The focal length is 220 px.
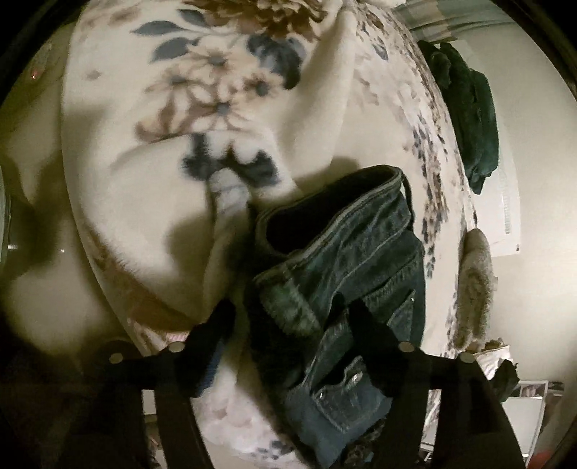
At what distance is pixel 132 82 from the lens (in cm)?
6.8

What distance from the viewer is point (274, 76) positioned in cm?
11.5

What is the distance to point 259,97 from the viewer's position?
0.11 meters

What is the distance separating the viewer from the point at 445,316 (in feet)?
1.04

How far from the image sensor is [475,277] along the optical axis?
1.200ft

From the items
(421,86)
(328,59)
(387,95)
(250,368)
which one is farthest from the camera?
(421,86)

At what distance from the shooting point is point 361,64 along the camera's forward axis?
0.17 m

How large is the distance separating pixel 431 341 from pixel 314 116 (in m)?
0.36

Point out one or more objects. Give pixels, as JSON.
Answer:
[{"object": "floral fleece blanket", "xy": [152, 151]}, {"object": "dark blue denim pants", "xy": [346, 274]}]

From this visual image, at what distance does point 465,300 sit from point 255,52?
576mm

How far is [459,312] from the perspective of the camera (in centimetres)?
39.7

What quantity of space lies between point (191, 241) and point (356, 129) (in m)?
0.14

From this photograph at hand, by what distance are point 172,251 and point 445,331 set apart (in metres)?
0.47

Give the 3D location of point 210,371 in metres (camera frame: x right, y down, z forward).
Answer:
(-0.029, 0.048, 0.067)

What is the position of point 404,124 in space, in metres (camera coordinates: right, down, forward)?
(0.136, -0.139, 0.215)

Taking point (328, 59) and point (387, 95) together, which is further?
point (387, 95)

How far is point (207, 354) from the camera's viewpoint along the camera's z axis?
0.07 meters

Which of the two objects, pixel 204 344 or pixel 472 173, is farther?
pixel 472 173
